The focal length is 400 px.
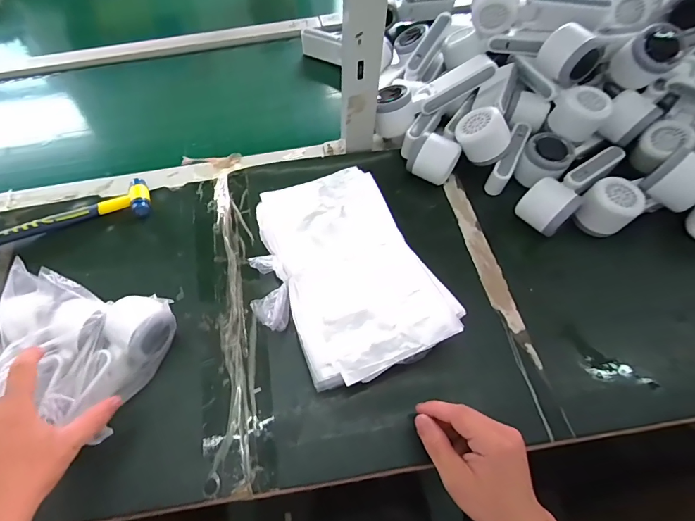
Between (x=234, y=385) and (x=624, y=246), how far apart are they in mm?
506

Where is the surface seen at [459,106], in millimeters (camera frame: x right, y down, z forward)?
(160, -225, 597)

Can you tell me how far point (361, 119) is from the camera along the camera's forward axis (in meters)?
0.530

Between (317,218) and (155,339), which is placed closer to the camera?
(155,339)

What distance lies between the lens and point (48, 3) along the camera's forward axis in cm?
114.7

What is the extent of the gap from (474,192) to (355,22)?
267mm

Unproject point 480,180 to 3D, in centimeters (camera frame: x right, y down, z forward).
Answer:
(17.8, -10.9, 56.0)

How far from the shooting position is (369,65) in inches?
18.18

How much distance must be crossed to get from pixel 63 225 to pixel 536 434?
0.614 meters

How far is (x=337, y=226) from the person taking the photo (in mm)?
460

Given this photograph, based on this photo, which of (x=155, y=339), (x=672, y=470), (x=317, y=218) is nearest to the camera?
(x=155, y=339)

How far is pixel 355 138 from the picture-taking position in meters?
0.558

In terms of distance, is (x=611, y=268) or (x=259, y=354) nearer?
(x=259, y=354)

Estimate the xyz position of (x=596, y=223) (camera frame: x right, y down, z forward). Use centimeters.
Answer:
(30.5, -4.6, 52.4)

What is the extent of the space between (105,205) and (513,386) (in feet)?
1.818

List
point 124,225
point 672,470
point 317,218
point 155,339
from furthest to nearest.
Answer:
point 672,470 → point 124,225 → point 317,218 → point 155,339

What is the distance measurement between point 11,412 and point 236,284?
0.244 metres

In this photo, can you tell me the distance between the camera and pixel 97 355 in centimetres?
38.2

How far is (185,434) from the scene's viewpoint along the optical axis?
41.0 centimetres

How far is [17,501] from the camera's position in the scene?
11.17 inches

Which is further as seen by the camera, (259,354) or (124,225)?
(124,225)

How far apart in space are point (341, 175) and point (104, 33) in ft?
4.896

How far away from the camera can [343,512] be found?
20.86 inches
